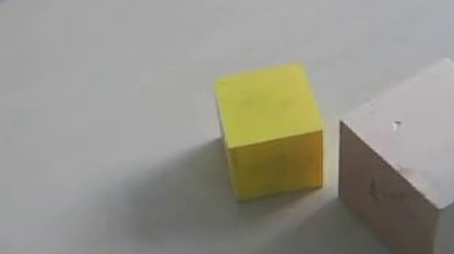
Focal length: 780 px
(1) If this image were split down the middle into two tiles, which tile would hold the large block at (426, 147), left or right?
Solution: Right.
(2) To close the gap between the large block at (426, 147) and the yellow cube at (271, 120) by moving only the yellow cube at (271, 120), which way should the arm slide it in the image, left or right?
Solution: Right.
